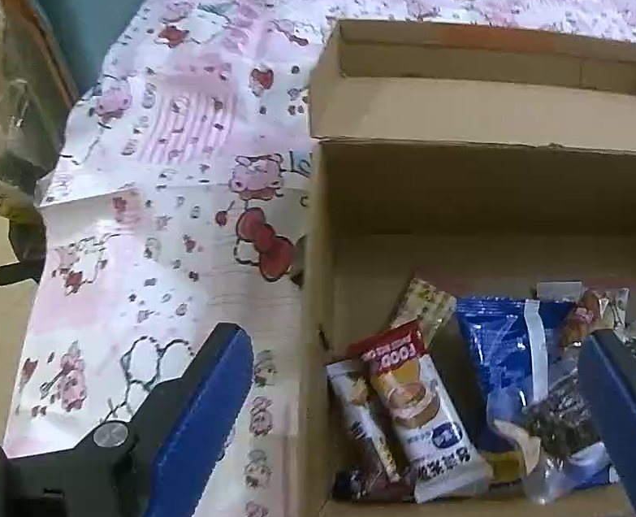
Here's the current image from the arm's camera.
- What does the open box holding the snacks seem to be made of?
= Brown cardboard
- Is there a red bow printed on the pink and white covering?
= Yes, there is
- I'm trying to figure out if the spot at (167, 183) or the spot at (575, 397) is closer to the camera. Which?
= spot at (575, 397)
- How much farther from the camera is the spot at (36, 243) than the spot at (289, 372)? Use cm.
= 34.6
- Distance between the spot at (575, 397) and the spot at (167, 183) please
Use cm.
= 34.6
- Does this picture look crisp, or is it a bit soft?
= A bit soft and grainy
